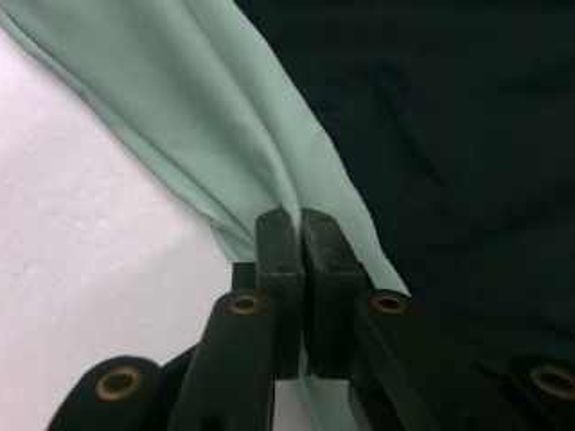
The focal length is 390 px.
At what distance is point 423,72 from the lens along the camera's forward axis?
0.392 ft

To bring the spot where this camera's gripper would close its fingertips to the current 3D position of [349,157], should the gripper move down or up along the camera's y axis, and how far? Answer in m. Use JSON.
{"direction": "up", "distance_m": 0.025}

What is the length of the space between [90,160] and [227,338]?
0.263 ft

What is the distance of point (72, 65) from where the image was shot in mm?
94

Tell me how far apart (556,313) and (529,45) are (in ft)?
0.26

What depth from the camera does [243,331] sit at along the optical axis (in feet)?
0.21

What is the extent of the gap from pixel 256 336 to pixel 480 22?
4.69 inches

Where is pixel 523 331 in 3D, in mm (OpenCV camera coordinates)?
(65, 32, 111)

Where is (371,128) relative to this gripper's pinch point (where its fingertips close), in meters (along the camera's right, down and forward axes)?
(0.023, -0.033, 0.002)

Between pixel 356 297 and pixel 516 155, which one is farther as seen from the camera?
pixel 516 155

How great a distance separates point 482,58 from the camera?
124 mm

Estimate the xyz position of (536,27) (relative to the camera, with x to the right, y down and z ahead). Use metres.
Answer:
(0.077, -0.058, 0.126)

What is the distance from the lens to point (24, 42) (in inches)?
3.75

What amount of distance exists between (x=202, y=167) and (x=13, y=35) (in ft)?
0.21

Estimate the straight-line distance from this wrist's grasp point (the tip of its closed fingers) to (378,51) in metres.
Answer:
0.06

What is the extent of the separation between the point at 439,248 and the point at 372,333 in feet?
0.18

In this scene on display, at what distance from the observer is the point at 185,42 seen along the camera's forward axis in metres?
0.10

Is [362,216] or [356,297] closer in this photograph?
[356,297]

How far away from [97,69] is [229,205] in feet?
0.16

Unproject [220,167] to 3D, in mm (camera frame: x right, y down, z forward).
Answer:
(-18, -13, 103)

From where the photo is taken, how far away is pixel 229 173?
0.10m

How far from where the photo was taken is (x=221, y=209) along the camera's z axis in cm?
9.9

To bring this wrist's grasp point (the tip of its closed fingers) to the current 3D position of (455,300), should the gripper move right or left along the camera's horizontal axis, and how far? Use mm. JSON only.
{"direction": "right", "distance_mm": 45}

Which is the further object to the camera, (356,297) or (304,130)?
(304,130)

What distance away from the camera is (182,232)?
10.8 centimetres
